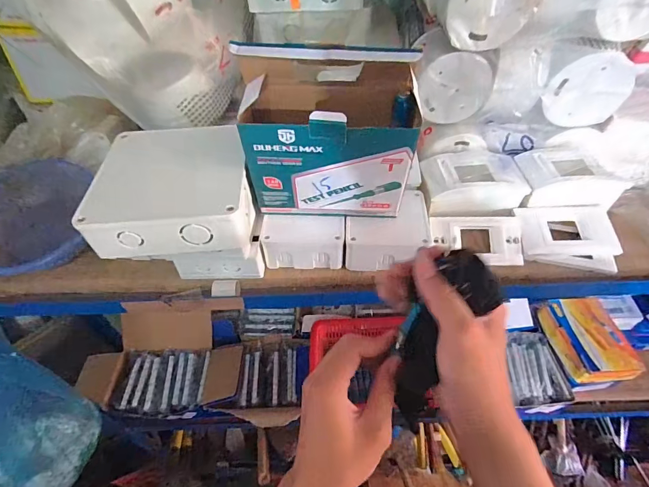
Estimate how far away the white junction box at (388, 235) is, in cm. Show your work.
Edges: (345, 254), (428, 216)
Physical size ≈ 11.8 cm
Size in pixels = √((428 - 345)² + (254 - 216)²) = 91 px
Focal length ≈ 370 px
Depth = focal length · physical size / size in pixels = 370 · 11.8 / 91 = 48.0 cm
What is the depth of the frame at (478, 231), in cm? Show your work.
Edges: (432, 241), (521, 241)
Physical size ≈ 11.5 cm
Size in pixels = 521 - 432 = 89 px
Depth = focal length · physical size / size in pixels = 370 · 11.5 / 89 = 47.8 cm
